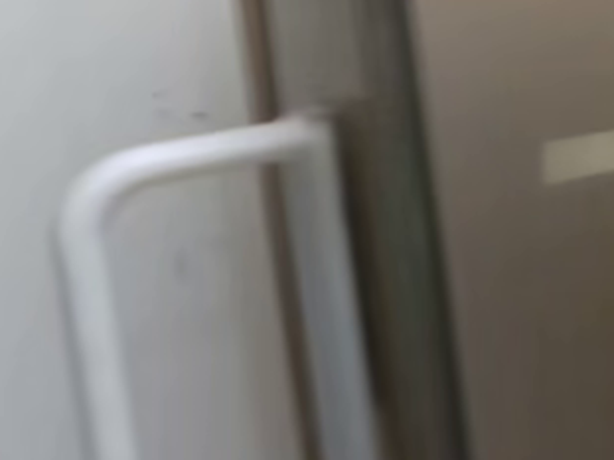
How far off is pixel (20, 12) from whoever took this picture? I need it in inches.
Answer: Roughly 11.3 inches
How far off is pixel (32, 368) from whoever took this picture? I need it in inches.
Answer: Roughly 11.8 inches
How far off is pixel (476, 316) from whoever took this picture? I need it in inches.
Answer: Roughly 12.6 inches
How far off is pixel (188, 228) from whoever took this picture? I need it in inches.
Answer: Roughly 11.9 inches
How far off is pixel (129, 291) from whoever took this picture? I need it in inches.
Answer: Roughly 11.9 inches
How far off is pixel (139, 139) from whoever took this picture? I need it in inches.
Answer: Roughly 11.7 inches
